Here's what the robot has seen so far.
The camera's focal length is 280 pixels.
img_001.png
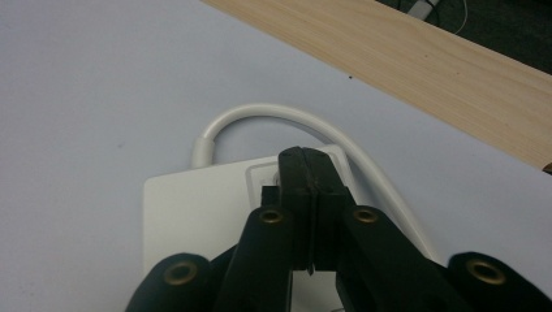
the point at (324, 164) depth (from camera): 9.0 cm.
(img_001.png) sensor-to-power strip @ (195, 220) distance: 10.8 cm.
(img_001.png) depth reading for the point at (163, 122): 15.6 cm.
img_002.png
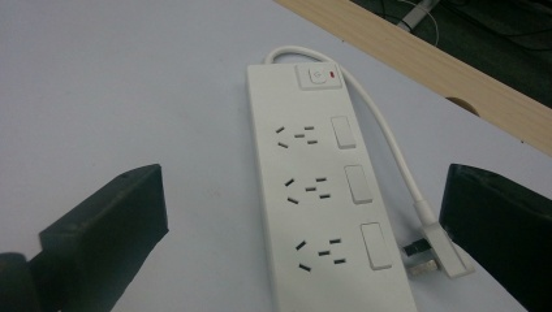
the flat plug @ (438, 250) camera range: 18.3 cm.
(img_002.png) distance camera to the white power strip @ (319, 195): 19.9 cm.
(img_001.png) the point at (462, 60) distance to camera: 19.8 cm.
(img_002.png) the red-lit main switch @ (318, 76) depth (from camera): 24.5 cm.
